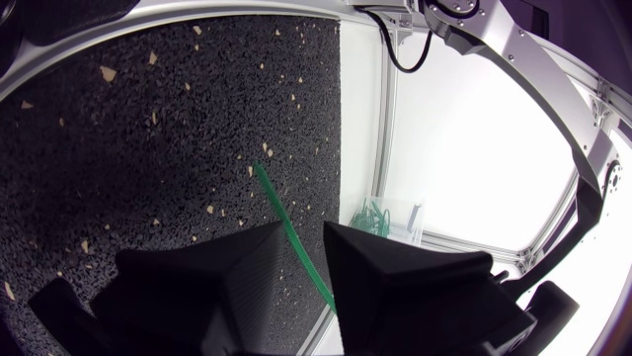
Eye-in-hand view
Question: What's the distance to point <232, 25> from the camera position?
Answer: 4in

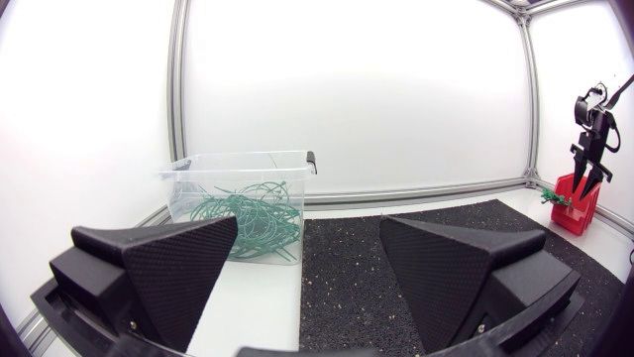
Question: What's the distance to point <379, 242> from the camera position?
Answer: 16in

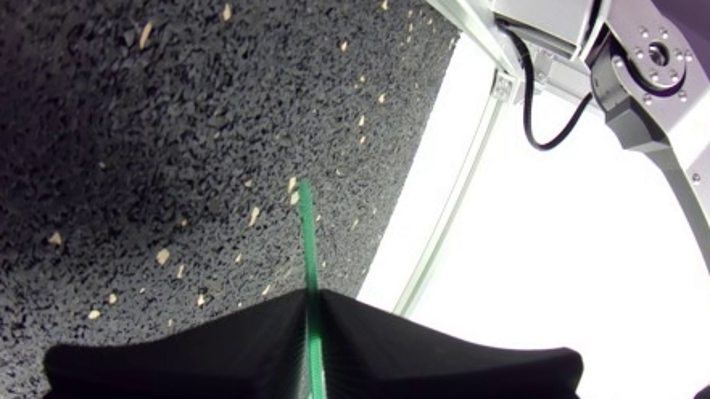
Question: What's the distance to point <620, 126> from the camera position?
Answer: 7in

